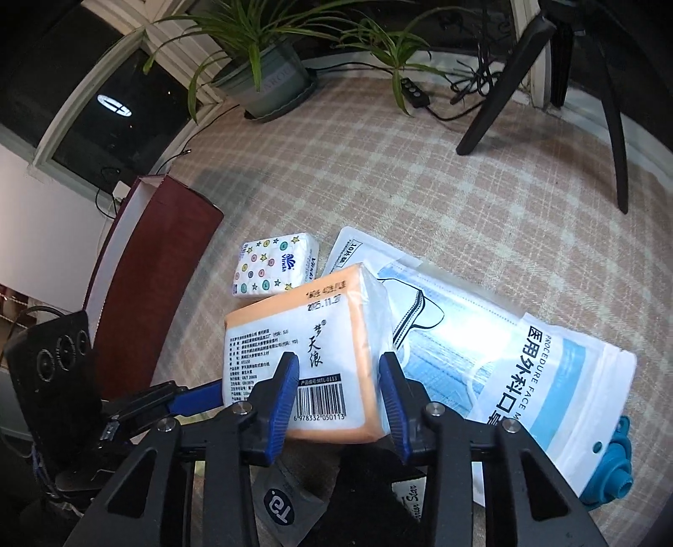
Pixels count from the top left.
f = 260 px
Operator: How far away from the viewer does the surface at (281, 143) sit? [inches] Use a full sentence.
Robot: The range from the camera to the surface at (281, 143) is 12.2 inches.
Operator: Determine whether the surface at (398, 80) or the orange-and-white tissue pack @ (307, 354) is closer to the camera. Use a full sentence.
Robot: Depth-wise, of the surface at (398, 80) and the orange-and-white tissue pack @ (307, 354), the nearer is the orange-and-white tissue pack @ (307, 354).
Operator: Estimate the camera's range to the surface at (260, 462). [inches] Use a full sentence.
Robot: The surface at (260, 462) sits 2.5 inches from the camera.
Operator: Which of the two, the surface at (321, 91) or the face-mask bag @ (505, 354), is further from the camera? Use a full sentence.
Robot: Of the surface at (321, 91) and the face-mask bag @ (505, 354), the one with the larger depth is the surface at (321, 91).
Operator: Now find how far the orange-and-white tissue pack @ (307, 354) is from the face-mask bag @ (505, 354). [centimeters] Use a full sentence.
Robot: Measured point to point, the face-mask bag @ (505, 354) and the orange-and-white tissue pack @ (307, 354) are 11.1 centimeters apart.
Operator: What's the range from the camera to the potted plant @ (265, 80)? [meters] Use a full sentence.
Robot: From the viewpoint of this photo, the potted plant @ (265, 80) is 0.276 meters away.
